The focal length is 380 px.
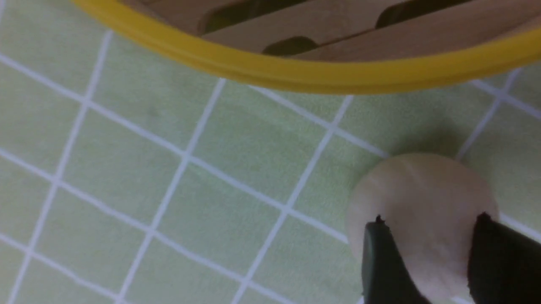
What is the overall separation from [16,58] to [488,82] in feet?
0.643

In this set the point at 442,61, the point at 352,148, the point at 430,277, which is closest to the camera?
the point at 442,61

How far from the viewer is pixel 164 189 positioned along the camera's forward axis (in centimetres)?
17.2

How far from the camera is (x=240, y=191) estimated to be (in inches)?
6.65

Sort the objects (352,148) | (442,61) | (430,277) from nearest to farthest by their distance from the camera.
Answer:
1. (442,61)
2. (430,277)
3. (352,148)

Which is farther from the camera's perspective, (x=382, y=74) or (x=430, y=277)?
(x=430, y=277)

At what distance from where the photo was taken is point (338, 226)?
0.548 ft

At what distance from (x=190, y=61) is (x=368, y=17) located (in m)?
0.079

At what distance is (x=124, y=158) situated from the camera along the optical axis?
17.1cm

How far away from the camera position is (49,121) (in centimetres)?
17.1

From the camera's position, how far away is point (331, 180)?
16.3 cm

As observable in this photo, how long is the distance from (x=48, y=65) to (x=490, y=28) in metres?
0.176

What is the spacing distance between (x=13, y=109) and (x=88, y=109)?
0.036m

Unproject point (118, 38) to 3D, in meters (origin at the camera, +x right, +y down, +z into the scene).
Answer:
(-0.067, -0.050, 0.160)

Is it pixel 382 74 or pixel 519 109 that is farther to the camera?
pixel 519 109

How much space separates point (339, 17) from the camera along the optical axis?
14.6 centimetres

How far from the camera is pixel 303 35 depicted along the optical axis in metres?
0.149

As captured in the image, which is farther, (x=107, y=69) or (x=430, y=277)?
(x=107, y=69)

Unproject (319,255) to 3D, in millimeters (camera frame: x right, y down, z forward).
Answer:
(18, 43, 171)

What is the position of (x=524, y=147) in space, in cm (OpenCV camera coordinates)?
(9.6, -0.4, 15.1)

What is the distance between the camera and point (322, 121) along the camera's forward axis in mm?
158

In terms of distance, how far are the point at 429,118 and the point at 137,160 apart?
0.125 metres

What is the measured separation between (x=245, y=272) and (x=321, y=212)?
0.046 meters
